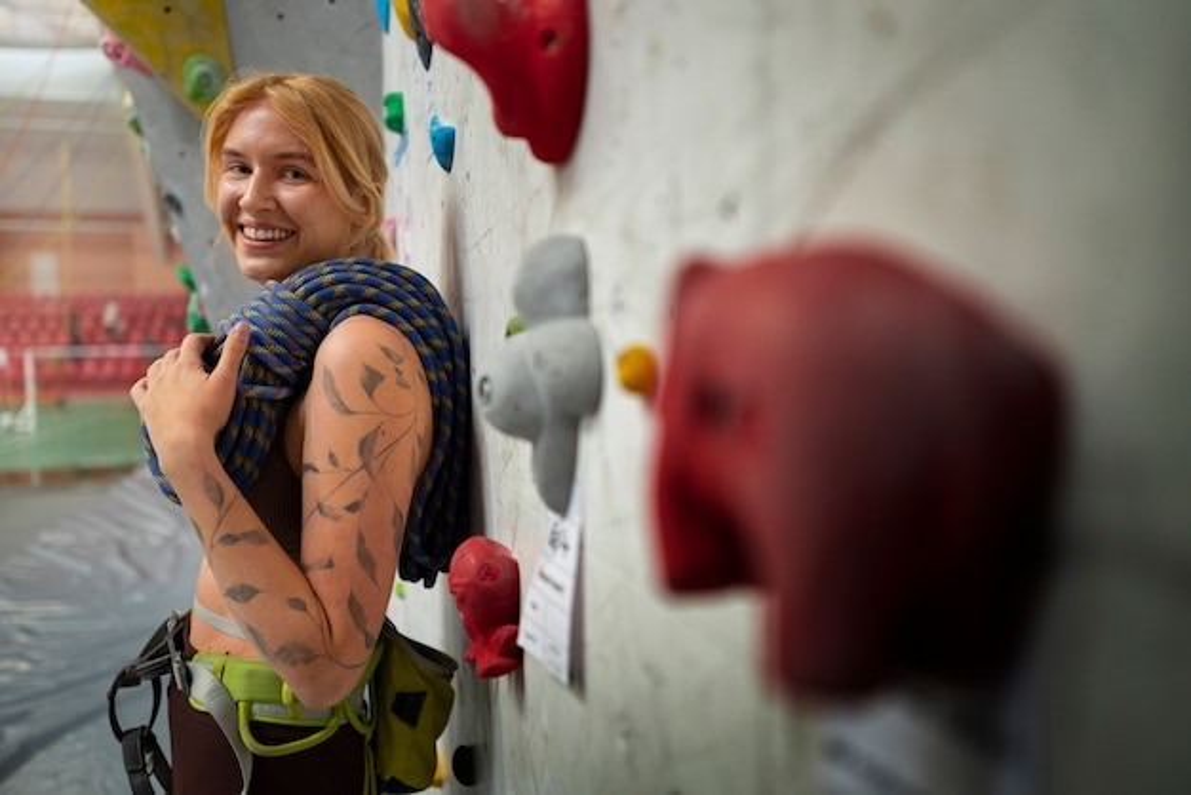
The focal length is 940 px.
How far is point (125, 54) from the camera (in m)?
2.177
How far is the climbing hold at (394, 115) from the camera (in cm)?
157.4
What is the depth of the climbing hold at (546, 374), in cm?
63.6
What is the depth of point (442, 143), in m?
1.080
